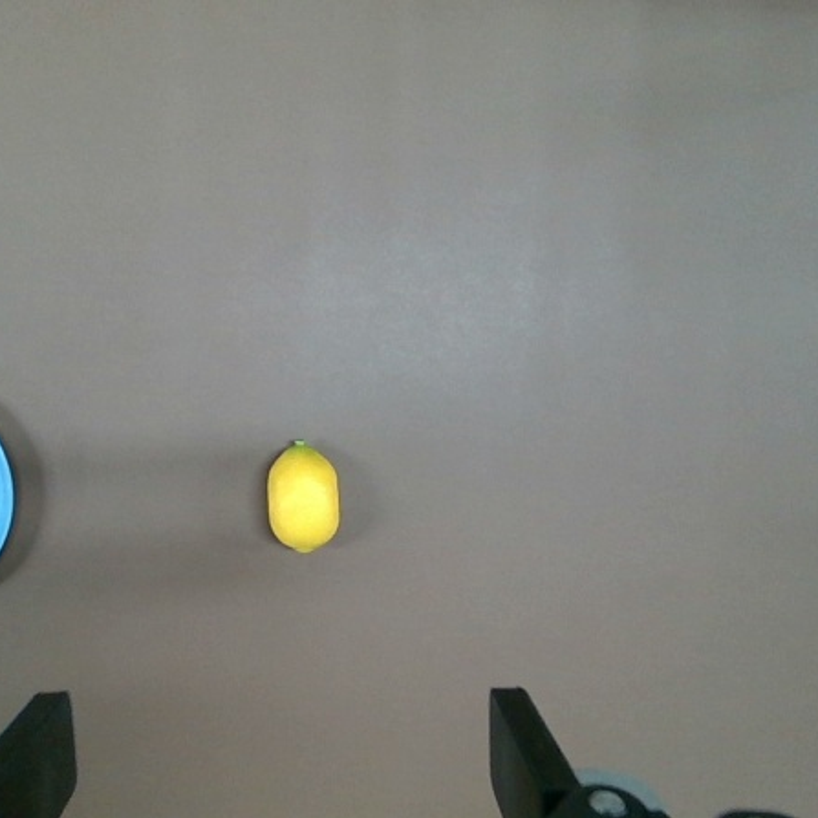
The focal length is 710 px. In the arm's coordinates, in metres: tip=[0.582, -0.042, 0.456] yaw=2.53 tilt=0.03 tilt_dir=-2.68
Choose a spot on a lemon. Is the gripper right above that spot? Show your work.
Lemon: at (302, 480)
Where the gripper would land: (305, 471)
Gap right in the image ≈ -0.002 m
Gap up in the image ≈ -0.008 m
Image right, in the arm's axes = (cos(yaw), sin(yaw)) = (cos(2.53), sin(2.53)) = (-0.819, 0.574)
Image up, in the arm's axes = (-sin(yaw), cos(yaw)) = (-0.574, -0.819)
Move = gap right * image right + gap up * image up = -0.002 * (-0.819, 0.574) + (-0.008) * (-0.574, -0.819) = (0.006, 0.005) m
Goal = tip + move = (0.582, -0.042) + (0.006, 0.005) = (0.588, -0.037) m
Distance to move = sqrt(0.006^2 + 0.005^2) = 0.008 m
Lined up (within 0.02 m)? 0.008 < 0.02, so yes
